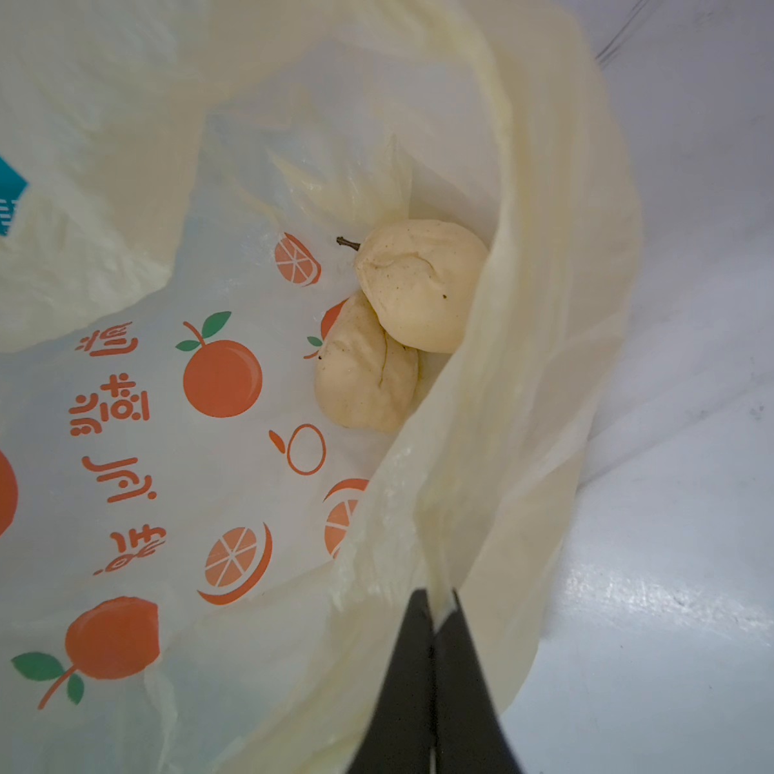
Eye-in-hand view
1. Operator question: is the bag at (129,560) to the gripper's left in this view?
yes
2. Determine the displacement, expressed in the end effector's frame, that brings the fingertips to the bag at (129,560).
154 mm left, then 90 mm down, then 92 mm forward
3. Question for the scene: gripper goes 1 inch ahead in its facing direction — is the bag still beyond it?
yes
